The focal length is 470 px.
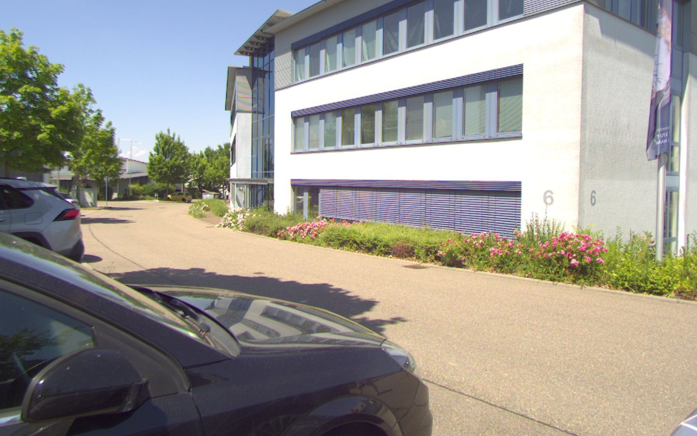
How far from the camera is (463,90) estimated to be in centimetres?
1529

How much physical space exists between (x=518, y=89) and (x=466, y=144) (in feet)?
7.26

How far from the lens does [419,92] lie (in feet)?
54.8

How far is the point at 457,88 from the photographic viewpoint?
15462 mm

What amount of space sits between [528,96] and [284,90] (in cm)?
1321

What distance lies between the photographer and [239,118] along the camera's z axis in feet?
103

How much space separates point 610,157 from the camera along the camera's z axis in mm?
13318

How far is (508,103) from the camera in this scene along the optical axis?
14.2 m

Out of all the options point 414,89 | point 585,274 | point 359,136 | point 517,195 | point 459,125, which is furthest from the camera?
point 359,136

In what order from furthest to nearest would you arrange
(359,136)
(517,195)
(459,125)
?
(359,136)
(459,125)
(517,195)

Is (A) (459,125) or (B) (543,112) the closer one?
(B) (543,112)

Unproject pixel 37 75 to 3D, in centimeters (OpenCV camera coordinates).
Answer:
(-1430, -629, 2051)

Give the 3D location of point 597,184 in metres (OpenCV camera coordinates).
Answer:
(6.57, -0.87, 12.99)

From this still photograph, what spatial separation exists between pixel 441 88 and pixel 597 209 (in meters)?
6.01

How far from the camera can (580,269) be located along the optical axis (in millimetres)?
9178

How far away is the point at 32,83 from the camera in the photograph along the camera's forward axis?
2093cm

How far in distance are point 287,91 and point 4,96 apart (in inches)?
497

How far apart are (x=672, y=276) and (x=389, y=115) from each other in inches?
453

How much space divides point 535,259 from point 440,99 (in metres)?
8.15

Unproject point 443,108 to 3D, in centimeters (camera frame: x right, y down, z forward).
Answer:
(328, -369, 1655)

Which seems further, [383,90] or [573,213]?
[383,90]

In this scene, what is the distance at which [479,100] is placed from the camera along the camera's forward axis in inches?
588

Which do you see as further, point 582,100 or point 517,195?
point 517,195
